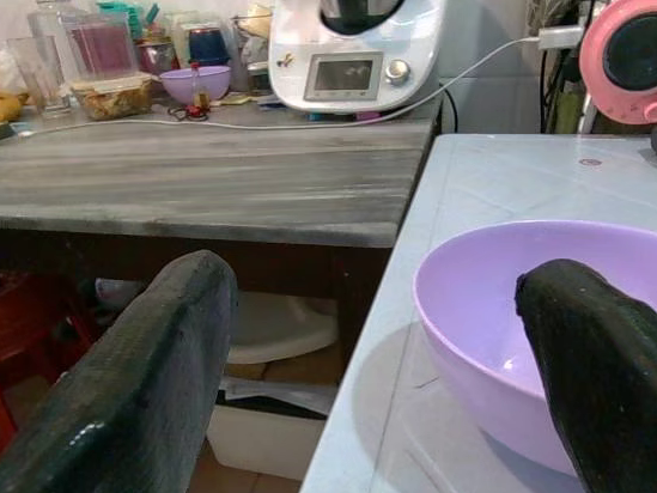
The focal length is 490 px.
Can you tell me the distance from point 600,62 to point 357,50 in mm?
349

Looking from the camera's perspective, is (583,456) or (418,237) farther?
(418,237)

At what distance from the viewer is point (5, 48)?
0.950 metres

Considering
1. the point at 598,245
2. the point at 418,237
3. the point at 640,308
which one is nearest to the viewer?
the point at 640,308

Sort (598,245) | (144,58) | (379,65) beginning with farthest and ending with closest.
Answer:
(144,58) > (379,65) > (598,245)

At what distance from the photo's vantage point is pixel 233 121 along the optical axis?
32.44 inches

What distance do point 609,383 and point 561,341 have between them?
1.5 centimetres

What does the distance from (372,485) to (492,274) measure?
11.2 centimetres

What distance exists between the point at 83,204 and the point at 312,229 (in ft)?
0.868

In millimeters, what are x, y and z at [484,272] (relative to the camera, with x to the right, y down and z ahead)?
(76, 13, 234)

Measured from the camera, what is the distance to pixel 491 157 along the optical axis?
57.2cm

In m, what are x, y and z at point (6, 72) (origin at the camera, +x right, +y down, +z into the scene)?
(-0.608, -0.329, 0.941)

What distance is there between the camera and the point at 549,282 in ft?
0.289

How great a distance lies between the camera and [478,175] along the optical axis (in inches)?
20.18

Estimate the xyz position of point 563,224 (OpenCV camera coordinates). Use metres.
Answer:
(0.119, -0.011, 0.244)

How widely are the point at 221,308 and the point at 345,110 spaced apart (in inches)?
27.13

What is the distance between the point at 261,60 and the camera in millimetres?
996

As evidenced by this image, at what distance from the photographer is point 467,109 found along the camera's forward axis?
3.268ft

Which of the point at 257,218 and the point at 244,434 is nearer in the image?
the point at 257,218

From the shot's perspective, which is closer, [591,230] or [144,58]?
[591,230]

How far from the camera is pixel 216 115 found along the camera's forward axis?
0.874 meters

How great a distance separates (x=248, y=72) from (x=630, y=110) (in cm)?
66.9

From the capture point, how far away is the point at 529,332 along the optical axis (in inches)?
3.88
